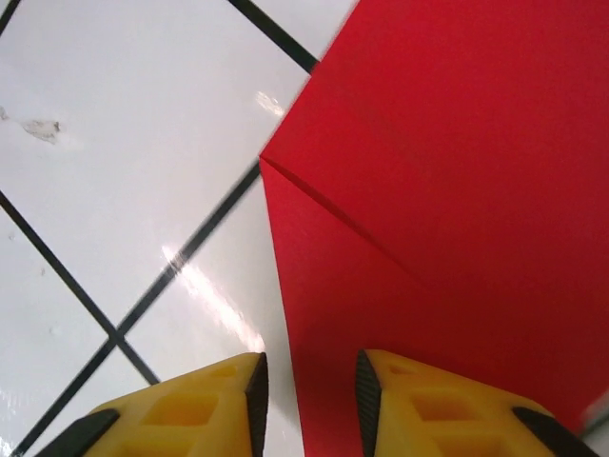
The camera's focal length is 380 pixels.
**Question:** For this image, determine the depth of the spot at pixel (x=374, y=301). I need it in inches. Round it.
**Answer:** roughly 4 in

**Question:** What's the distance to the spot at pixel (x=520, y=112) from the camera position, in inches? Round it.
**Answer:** roughly 3 in

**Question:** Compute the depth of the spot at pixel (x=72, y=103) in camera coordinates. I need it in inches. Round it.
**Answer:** roughly 5 in

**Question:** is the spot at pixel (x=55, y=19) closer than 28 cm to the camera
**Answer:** yes

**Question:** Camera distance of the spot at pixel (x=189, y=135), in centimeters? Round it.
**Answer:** roughly 11 cm

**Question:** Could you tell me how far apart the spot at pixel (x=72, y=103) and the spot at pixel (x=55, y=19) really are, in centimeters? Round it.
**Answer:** roughly 3 cm

